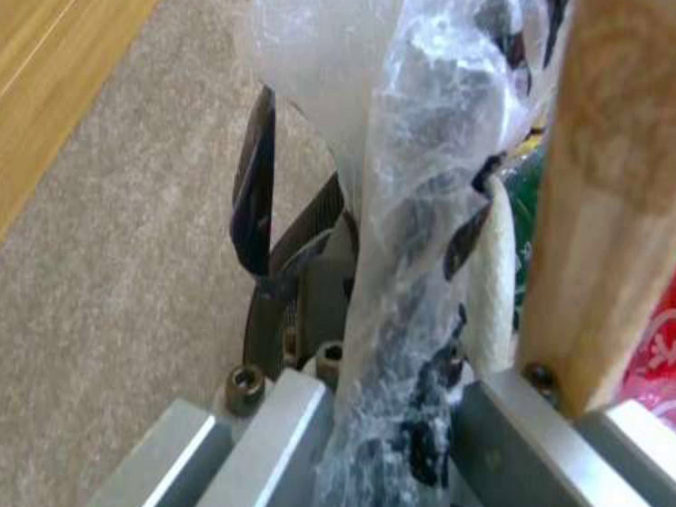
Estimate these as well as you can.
Question: In this picture, how far from the camera is the spot at (159, 247)? Use millimetres. A rough figure will do.
Answer: 433 mm

Question: How much distance separates the camera from the spot at (72, 485)? Use millimetres. A rough figure will do.
Answer: 340 mm

Question: Please give distance of the spot at (121, 213) from the spot at (11, 147). Use millimetres. A rough figure will do.
Answer: 101 mm

Question: How far away does the spot at (11, 147) sit from the point where this was shot? Use millimetres. A rough figure will do.
Answer: 375 mm

Question: From the camera, how far is the spot at (121, 213)? Use millimetres. A rough figure will do.
Answer: 435 mm

Question: I'm trying to tell which is farther from the camera, the spot at (555, 474) or the spot at (148, 354).
Answer: the spot at (148, 354)

Question: what is distance of the spot at (225, 13) to the camera
Use millimetres. A rough figure will do.
Answer: 559 mm

Question: what's the real distance the spot at (159, 247) to the spot at (72, 485)
Use millimetres. A rough figure will do.
Answer: 174 mm

